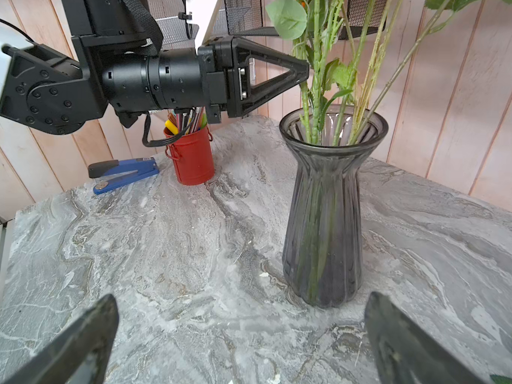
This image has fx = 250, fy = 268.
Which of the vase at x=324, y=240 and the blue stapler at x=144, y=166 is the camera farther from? It's the blue stapler.
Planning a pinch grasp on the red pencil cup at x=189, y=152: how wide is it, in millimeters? My estimate is 88 millimeters.
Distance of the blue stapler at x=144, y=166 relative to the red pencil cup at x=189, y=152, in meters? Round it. Estimated: 0.15 meters.
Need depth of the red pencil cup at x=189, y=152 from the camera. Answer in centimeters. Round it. The camera is 54 centimeters from the red pencil cup at x=189, y=152.
